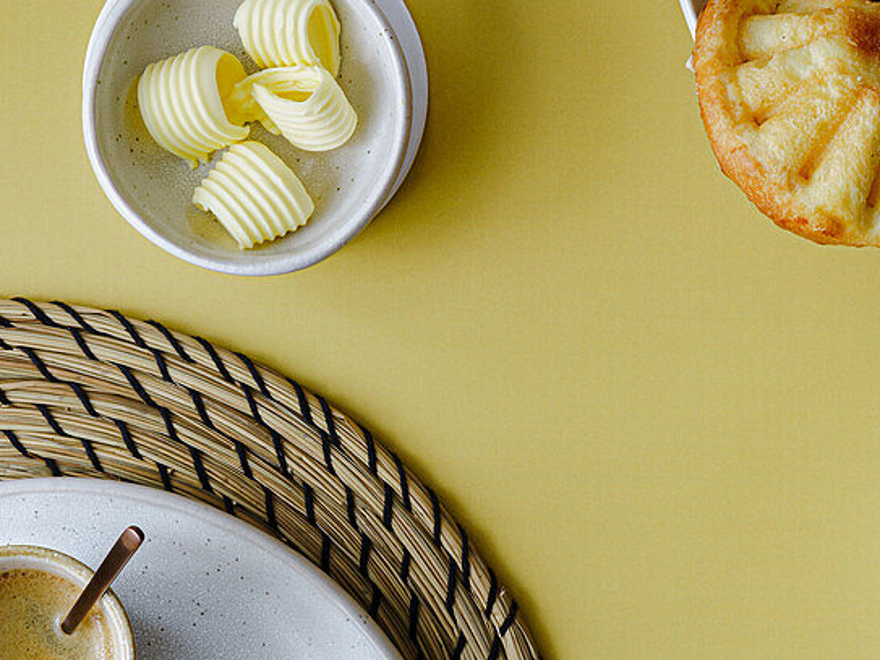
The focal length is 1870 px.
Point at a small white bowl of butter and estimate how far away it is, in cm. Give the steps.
Pixel: (205, 15)
Edges: (83, 94), (427, 80)
Apparent span = sqrt((427 - 83)^2 + (94 - 80)^2) = 344 px
Actual span: about 10.8 cm
Distance from the camera = focal length * actual span / apparent span = 1870 * 10.8 / 344 = 58.7 cm
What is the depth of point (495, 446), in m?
0.63
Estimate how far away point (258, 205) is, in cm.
58.6
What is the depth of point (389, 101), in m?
0.59
